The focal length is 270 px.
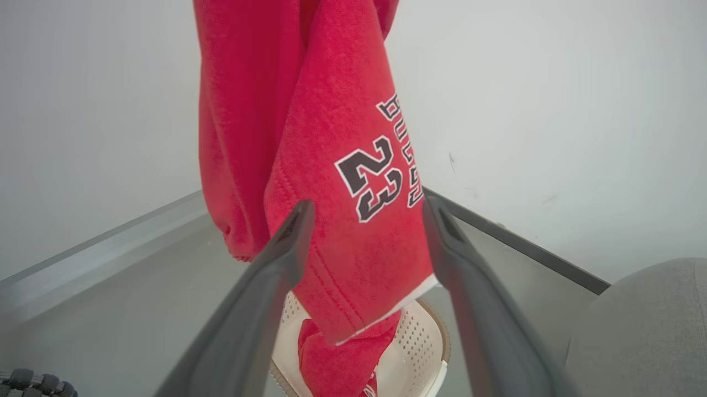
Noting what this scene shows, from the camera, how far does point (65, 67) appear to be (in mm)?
456

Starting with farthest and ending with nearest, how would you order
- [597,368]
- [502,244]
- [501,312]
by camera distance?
[502,244] > [597,368] > [501,312]

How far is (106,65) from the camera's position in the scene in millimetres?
493

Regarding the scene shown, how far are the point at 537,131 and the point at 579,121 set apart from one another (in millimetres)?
81

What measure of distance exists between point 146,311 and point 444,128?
0.845 meters

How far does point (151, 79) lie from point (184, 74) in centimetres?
6.6

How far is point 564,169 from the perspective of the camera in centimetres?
62.0

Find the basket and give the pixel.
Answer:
[422, 339]

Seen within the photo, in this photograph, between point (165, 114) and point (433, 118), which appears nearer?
point (165, 114)

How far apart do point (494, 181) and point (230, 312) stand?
2.634 ft

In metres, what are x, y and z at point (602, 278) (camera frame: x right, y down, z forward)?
(0.612, 0.147, 0.657)

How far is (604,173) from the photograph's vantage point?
0.569 metres

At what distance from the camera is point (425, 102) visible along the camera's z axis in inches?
30.89

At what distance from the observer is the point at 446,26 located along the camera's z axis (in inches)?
26.06

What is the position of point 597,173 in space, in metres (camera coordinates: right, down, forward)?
(0.526, -0.100, 0.578)

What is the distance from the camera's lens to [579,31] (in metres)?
0.498

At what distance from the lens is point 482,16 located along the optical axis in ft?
1.974

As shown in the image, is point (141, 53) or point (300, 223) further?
point (141, 53)
